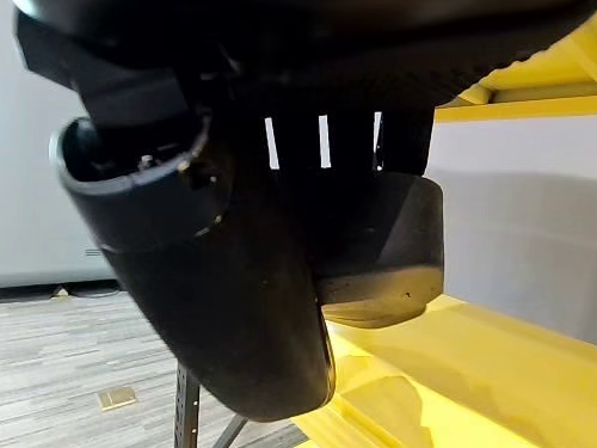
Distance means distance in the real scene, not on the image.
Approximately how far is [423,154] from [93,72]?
9.9 cm

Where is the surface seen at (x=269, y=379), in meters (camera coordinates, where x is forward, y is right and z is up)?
(0.088, -0.008, -0.039)

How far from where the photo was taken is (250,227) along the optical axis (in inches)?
2.69

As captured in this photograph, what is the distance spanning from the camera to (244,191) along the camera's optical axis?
6.7cm

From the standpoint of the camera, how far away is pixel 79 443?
1.076 m

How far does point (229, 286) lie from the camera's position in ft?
0.229

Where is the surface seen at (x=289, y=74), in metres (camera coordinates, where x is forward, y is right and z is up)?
(0.060, -0.001, 0.024)

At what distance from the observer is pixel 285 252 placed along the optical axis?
0.078m

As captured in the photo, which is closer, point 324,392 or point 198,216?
point 198,216

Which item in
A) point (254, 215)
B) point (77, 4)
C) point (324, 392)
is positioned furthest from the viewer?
point (324, 392)

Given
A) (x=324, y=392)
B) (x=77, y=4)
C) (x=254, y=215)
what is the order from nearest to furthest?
(x=77, y=4)
(x=254, y=215)
(x=324, y=392)

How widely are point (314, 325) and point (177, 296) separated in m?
0.037

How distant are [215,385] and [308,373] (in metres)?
0.024

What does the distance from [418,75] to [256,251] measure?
0.043 meters

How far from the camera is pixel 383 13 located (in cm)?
5.1

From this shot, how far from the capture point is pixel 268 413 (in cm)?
9.7

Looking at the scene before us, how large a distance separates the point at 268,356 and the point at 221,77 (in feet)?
0.197

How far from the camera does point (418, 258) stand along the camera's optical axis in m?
0.096

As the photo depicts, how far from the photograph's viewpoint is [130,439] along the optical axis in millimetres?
1111

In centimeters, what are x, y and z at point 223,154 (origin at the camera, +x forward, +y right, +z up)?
(6.3, -1.3, 1.2)

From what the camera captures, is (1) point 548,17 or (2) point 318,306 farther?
(2) point 318,306

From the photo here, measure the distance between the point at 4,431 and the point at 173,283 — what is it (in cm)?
151.3

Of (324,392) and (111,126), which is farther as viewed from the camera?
(324,392)
